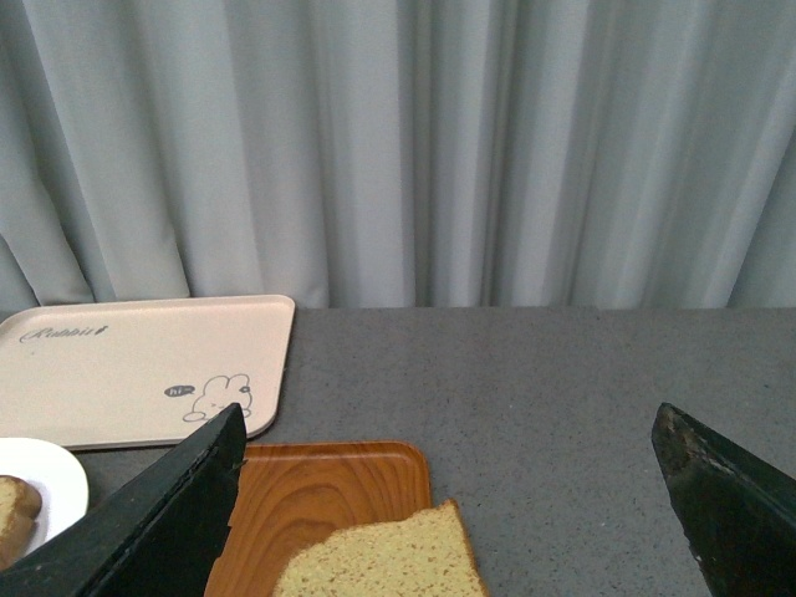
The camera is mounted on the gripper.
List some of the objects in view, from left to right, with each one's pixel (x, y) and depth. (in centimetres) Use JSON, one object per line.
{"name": "white plate", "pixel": [56, 474], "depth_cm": 41.2}
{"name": "beige cutting board", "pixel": [143, 373], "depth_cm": 56.6}
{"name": "brown wooden tray", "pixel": [291, 498], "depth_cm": 41.8}
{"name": "gray curtain", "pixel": [353, 153], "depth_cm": 59.5}
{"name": "bread slice", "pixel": [428, 554], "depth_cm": 34.4}

